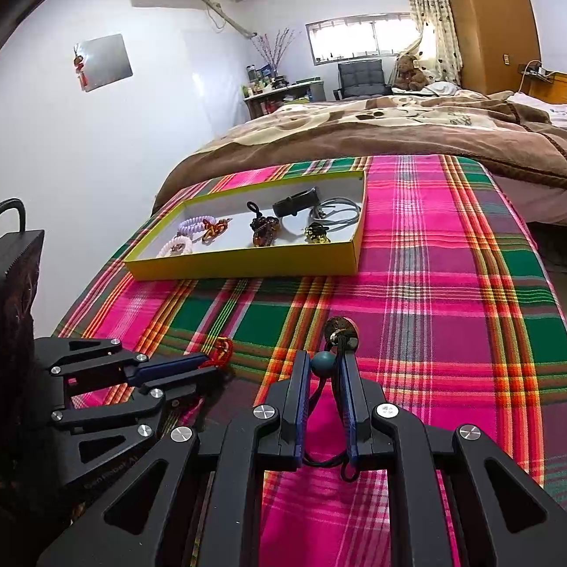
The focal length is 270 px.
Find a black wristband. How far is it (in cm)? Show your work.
Pixel: (303, 200)
Edge pixels: (273, 213), (318, 196)
Apparent size = √((318 - 273)² + (213 - 196)²) = 48 px
Actual size ≈ 5.0 cm
Distance from the camera = focal length × actual size / apparent size = 270 × 5.0 / 48 = 28.1 cm
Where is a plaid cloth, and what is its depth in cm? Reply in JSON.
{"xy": [451, 303], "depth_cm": 17.5}
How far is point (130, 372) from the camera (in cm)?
12.9
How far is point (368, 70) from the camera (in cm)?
198.0
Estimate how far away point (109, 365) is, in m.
0.123
